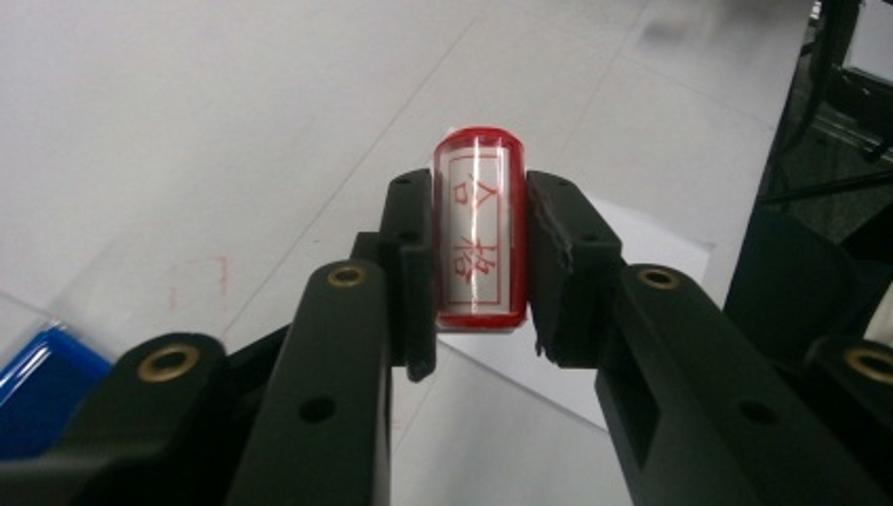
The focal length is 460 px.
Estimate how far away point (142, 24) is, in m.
0.27
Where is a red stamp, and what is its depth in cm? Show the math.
Location: (479, 239)
Opposite edges: (479, 127), (479, 329)
Span in pixels = 329 - 127 = 202 px
Actual span ≈ 4.7 cm
Depth = focal length * actual span / span in pixels = 460 * 4.7 / 202 = 10.7 cm
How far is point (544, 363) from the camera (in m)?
0.21
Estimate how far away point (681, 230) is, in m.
0.25
